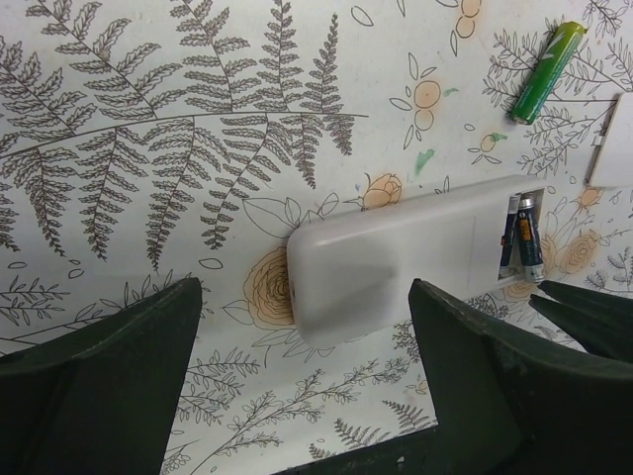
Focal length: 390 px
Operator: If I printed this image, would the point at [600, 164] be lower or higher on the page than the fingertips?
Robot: In the image, the point at [600, 164] appears higher than the fingertips.
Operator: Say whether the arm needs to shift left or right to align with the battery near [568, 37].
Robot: From what I can see, right.
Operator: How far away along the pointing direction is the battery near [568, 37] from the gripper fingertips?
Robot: Roughly 0.088m.
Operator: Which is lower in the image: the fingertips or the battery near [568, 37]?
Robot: In the image, the fingertips appear lower than the battery near [568, 37].
